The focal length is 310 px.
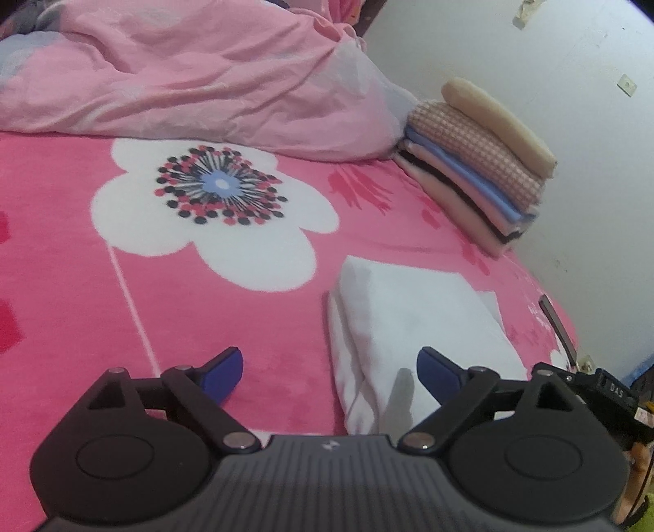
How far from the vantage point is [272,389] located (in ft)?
0.564

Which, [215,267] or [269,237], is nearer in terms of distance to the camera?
[215,267]

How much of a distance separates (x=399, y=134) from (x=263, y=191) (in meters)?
0.345

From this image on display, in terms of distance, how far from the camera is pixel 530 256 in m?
1.004

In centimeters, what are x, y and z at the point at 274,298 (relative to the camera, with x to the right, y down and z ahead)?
(-3.9, 1.2, 21.9)

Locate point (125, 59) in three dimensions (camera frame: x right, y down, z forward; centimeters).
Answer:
(-24.9, -27.0, 23.5)

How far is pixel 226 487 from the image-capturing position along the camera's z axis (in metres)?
0.047

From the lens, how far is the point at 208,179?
10.59 inches

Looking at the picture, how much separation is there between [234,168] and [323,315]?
0.188 metres

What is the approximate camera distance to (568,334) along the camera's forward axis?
0.520 meters

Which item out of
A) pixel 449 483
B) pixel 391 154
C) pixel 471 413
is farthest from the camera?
pixel 391 154

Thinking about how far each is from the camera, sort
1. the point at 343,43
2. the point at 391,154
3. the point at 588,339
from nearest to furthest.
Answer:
1. the point at 343,43
2. the point at 391,154
3. the point at 588,339

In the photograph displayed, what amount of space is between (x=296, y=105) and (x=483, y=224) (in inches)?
14.61

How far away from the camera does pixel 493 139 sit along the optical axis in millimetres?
427

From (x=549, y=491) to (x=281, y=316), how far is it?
191 mm

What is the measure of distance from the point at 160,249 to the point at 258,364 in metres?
0.109

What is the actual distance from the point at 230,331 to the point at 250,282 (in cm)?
4.6

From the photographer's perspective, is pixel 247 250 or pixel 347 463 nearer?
pixel 347 463

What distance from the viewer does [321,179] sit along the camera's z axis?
1.222 ft

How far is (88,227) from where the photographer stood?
17.2 centimetres

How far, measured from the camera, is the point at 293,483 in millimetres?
50

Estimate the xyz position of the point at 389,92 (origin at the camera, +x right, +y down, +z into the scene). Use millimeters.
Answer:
(114, -356, 489)

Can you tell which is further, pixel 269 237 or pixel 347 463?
pixel 269 237
